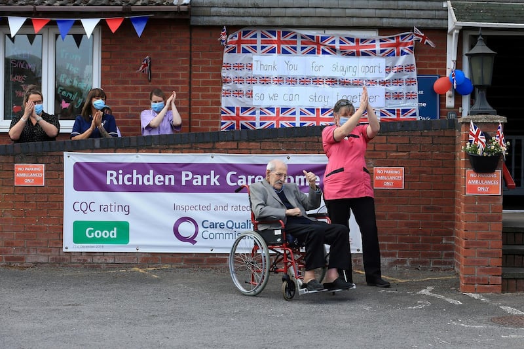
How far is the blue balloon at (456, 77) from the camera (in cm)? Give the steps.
Endpoints: (449, 77), (465, 77)
Actual size ~ 22.5 cm
Apparent size = 465 - 449 = 16 px
Focal length ~ 820 px
Distance from the camera = focal length * actual size / apparent size = 820 * 22.5 / 16 = 1153.1 cm
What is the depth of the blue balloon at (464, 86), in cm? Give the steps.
Endpoints: (457, 93), (471, 81)
Actual size ~ 26.2 cm
Apparent size = sqrt((471 - 457)**2 + (93 - 81)**2) = 18 px
Distance from the camera = focal length * actual size / apparent size = 820 * 26.2 / 18 = 1193.6 cm
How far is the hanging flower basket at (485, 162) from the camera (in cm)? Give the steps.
Endpoints: (468, 159), (500, 160)
Actual size ~ 32.1 cm
Apparent size = sqrt((500 - 468)**2 + (160 - 159)**2) = 32 px
Distance from the camera = focal length * actual size / apparent size = 820 * 32.1 / 32 = 822.6 cm
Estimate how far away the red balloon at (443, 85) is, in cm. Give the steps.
Endpoints: (433, 85), (452, 85)
Actual size ~ 26.6 cm
Apparent size = 452 - 433 = 19 px
Distance from the camera = focal length * actual size / apparent size = 820 * 26.6 / 19 = 1148.0 cm
